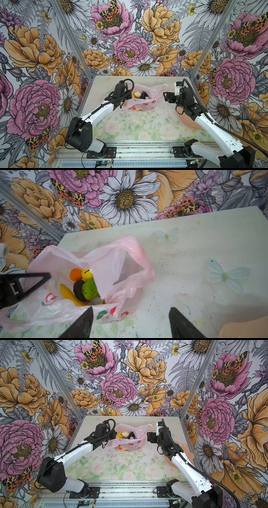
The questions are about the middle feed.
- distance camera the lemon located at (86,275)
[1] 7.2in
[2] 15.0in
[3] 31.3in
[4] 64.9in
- 2
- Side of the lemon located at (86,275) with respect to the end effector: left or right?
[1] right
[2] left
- 2
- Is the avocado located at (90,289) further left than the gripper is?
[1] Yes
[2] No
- 1
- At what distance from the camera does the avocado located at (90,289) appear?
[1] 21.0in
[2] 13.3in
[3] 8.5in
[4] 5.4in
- 2
